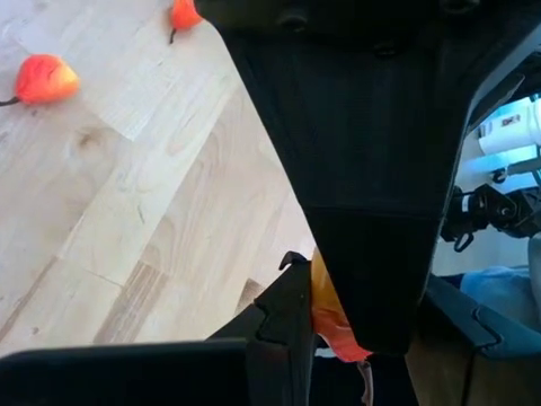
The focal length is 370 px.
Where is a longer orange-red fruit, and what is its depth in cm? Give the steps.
Location: (49, 80)
Endpoints: (34, 55), (38, 103)
Apparent size = √((38 - 34)² + (103 - 55)²) = 48 px
True size ≈ 2.8 cm
Distance from the camera = focal length · true size / apparent size = 370 · 2.8 / 48 = 21.6 cm
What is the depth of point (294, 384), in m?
0.066
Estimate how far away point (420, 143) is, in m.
0.063
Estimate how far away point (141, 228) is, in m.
0.269
